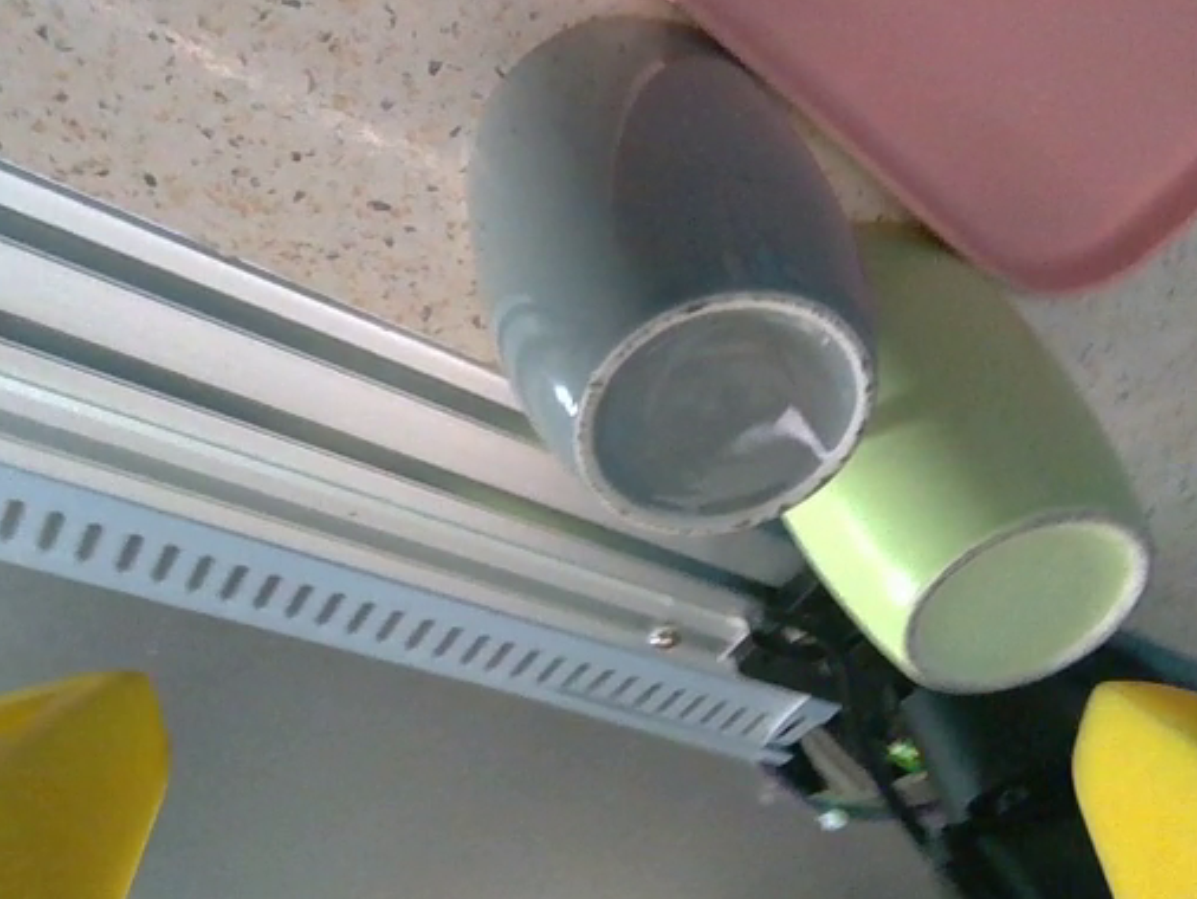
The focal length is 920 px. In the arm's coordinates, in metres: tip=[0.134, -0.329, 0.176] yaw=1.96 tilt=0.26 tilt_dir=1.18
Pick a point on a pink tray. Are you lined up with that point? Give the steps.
Pink tray: pixel (1058, 22)
Spot straight below the gripper: (524, 281)
Error right in the image ≈ 0.141 m
Error up in the image ≈ 0.017 m
Image right, in the arm's axes = (cos(yaw), sin(yaw)) = (cos(1.96), sin(1.96)) = (-0.379, 0.925)
Image up, in the arm's axes = (-sin(yaw), cos(yaw)) = (-0.925, -0.379)
Move = error right × image right + error up × image up = 0.141 × (-0.379, 0.925) + 0.017 × (-0.925, -0.379) = (-0.069, 0.124) m
Target = tip + move = (0.134, -0.329) + (-0.069, 0.124) = (0.065, -0.205) m
Distance to move = √((-0.069)² + 0.124²) = 0.142 m
Lined up (within 0.02 m)? 0.142 ≥ 0.02, so no
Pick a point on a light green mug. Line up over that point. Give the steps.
Light green mug: pixel (978, 540)
Spot straight below the gripper: (524, 281)
Error right in the image ≈ 0.085 m
Error up in the image ≈ -0.052 m
Image right, in the arm's axes = (cos(yaw), sin(yaw)) = (cos(1.96), sin(1.96)) = (-0.379, 0.925)
Image up, in the arm's axes = (-sin(yaw), cos(yaw)) = (-0.925, -0.379)
Move = error right × image right + error up × image up = 0.085 × (-0.379, 0.925) + (-0.052) × (-0.925, -0.379) = (0.016, 0.098) m
Target = tip + move = (0.134, -0.329) + (0.016, 0.098) = (0.150, -0.231) m
Distance to move = √(0.016² + 0.098²) = 0.099 m
Already lined up (within 0.02 m)? 0.099 ≥ 0.02, so no
